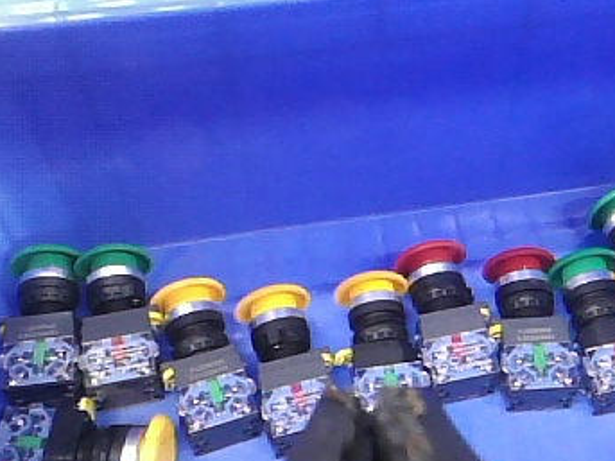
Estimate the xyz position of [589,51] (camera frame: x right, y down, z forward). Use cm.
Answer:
(13.6, -8.6, 41.8)

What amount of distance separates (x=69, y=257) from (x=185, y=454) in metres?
0.118

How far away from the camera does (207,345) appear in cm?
42.4

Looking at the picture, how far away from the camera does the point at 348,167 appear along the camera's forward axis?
460 millimetres

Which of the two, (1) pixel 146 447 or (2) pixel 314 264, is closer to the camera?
(1) pixel 146 447

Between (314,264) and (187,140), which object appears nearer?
(187,140)

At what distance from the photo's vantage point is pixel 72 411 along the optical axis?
405 millimetres

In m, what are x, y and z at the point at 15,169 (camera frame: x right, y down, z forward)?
(-0.138, -0.029, 0.430)

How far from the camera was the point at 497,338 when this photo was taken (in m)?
0.426

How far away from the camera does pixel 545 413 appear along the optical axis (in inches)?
16.59

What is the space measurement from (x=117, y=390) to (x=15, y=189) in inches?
4.33

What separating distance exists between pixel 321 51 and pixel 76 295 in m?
0.172

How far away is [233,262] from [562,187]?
192 millimetres

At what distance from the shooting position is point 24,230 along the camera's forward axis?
18.12 inches

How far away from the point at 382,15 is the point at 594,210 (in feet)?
0.547

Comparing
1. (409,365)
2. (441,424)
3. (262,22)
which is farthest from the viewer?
(409,365)

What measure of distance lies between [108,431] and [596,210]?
0.270 metres

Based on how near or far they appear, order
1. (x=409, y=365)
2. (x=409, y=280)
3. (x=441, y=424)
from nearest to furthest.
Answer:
1. (x=441, y=424)
2. (x=409, y=365)
3. (x=409, y=280)

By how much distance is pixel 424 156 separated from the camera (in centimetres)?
46.2

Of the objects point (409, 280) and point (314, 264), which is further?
point (314, 264)

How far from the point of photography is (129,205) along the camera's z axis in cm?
46.0

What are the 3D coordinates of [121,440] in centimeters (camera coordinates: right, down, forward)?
(-8.2, 9.3, 39.5)

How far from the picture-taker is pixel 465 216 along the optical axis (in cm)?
49.6
